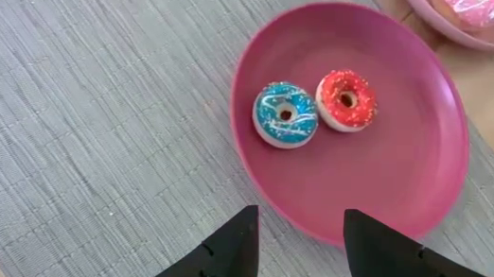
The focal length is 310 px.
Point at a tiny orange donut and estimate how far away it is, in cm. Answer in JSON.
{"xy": [345, 96], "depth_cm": 24.4}
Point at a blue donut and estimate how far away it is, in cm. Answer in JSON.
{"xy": [285, 111], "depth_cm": 23.1}
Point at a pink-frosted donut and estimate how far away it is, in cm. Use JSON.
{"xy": [476, 11], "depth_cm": 28.2}
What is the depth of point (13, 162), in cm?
19.0
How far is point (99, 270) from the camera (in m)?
0.190
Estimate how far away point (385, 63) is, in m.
0.276
